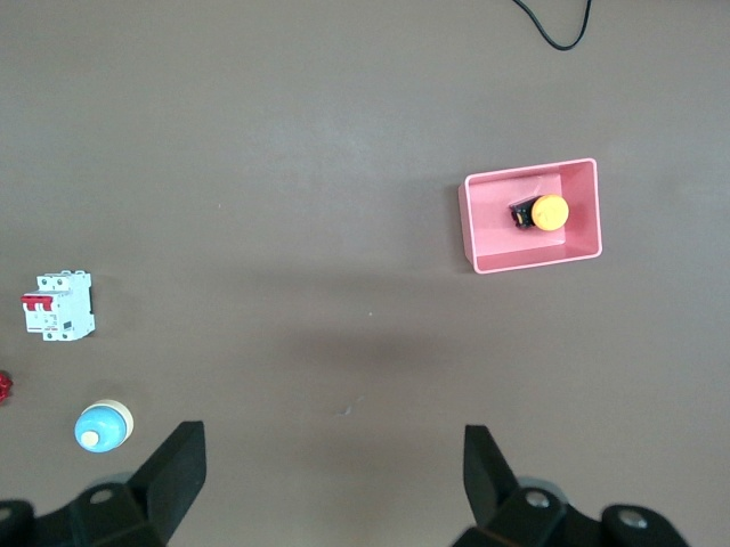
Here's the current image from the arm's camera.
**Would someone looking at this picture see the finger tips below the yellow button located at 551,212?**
yes

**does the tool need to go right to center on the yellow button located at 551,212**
yes

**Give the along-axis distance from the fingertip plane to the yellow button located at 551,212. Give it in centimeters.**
31.4 centimeters

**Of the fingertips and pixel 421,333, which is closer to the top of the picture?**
pixel 421,333

